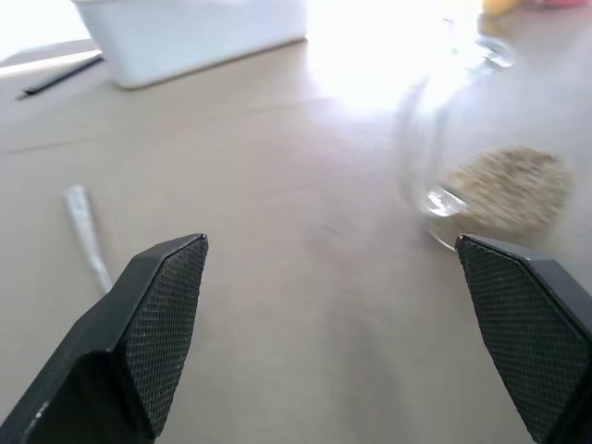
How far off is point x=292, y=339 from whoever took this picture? ~0.132 m.
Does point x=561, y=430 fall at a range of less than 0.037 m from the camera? Nope.
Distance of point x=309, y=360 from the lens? ~0.125 m.
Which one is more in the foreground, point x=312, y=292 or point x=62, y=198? Point x=312, y=292.
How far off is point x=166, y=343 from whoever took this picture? ~0.070 m.
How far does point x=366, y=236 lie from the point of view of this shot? ~0.167 m.
